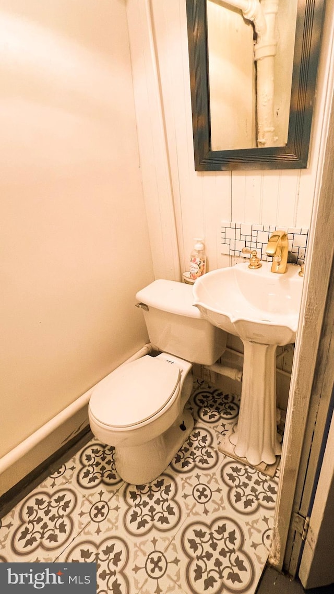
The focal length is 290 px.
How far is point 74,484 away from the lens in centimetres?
135

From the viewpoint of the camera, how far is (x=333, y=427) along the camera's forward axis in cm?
68

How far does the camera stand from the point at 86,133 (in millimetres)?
1224

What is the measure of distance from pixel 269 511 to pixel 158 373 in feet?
2.32

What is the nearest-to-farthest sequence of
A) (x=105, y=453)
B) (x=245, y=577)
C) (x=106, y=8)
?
(x=245, y=577) → (x=106, y=8) → (x=105, y=453)

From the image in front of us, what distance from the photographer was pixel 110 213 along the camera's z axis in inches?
55.4

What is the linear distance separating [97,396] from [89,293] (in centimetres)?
48

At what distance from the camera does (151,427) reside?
45.4 inches

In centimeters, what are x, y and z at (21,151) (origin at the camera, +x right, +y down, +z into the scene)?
(-52, -52, 104)

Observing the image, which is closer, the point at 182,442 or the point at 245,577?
the point at 245,577

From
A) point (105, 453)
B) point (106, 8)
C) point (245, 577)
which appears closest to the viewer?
point (245, 577)

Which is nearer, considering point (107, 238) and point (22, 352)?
point (22, 352)

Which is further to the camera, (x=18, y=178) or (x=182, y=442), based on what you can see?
(x=182, y=442)

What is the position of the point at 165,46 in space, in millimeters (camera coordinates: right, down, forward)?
(-8, -1045, 1221)

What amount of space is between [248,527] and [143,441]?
20.7 inches

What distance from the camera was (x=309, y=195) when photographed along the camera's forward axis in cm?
109

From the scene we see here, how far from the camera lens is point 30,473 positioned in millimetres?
1358

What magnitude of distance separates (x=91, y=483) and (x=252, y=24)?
1.95 m

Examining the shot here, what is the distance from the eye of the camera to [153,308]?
4.81 ft

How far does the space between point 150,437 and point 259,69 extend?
57.0 inches

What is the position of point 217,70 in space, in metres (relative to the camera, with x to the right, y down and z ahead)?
(0.20, -0.88, 1.14)

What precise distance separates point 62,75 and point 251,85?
71 cm

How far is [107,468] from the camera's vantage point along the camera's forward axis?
1414mm
